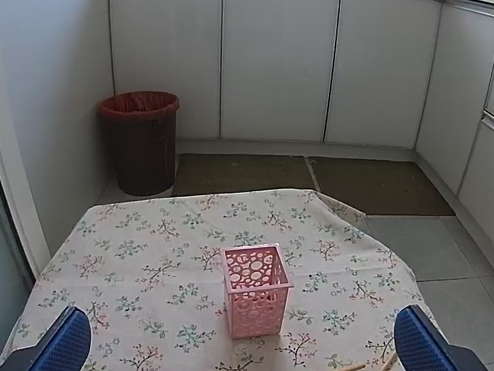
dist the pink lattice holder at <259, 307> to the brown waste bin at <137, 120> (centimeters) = 80.0
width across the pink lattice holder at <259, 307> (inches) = 3.0
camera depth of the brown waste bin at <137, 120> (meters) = 1.067
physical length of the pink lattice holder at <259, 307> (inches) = 4.7
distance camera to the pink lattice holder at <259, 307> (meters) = 0.446
